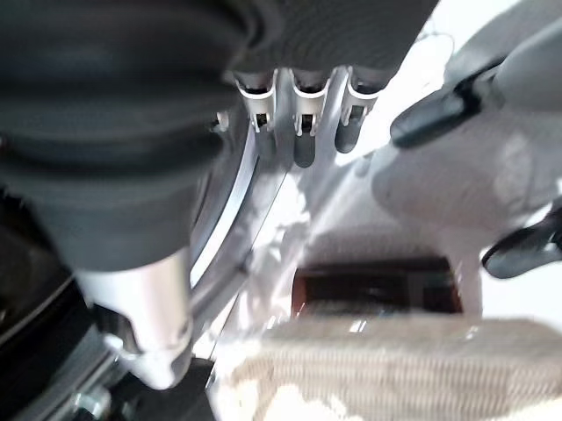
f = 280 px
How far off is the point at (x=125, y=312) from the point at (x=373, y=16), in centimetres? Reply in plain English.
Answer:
I'd say 10.8cm.
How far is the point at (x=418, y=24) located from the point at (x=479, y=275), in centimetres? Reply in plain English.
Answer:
59.8cm
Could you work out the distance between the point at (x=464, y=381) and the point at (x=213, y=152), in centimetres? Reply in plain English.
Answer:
Approximately 27.4cm.
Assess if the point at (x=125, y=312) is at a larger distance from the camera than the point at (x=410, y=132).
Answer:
nope
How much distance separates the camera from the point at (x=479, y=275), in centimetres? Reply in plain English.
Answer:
About 52.1cm.
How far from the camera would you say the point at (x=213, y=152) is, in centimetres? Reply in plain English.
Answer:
The camera is 6.9cm from the point at (x=213, y=152).
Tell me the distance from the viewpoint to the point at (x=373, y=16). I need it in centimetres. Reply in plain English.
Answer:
Looks like 6.2cm.
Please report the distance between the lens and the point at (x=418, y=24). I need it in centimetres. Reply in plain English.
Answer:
It's about 6.6cm away.
